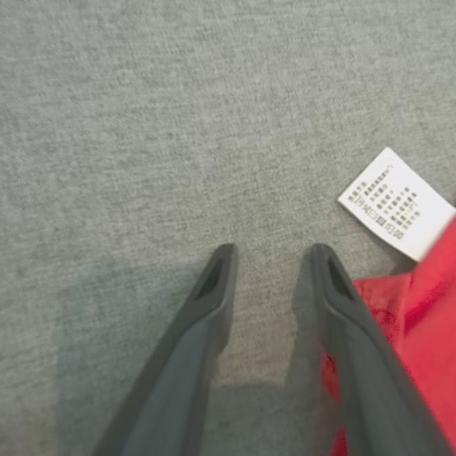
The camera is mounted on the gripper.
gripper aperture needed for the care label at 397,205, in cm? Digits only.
3.4
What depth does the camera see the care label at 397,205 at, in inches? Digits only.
4.3
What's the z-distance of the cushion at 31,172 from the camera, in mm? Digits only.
83
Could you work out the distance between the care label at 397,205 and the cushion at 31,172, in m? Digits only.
0.105
